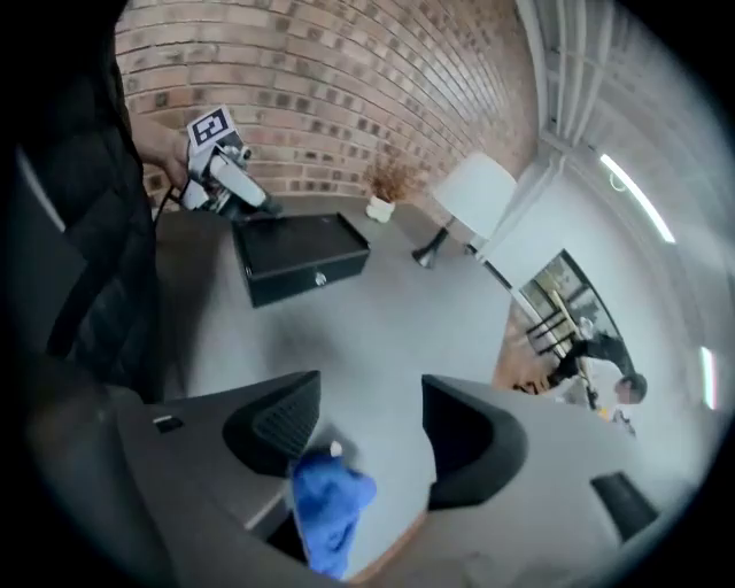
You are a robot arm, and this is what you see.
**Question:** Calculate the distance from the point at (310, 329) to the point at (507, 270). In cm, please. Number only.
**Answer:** 368.6

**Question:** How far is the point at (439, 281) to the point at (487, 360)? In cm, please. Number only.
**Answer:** 27.7

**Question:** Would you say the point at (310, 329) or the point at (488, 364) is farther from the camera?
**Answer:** point at (488, 364)

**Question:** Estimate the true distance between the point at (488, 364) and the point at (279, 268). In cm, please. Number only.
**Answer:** 53.3

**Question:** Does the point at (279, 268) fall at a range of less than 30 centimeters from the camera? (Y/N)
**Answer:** Y.

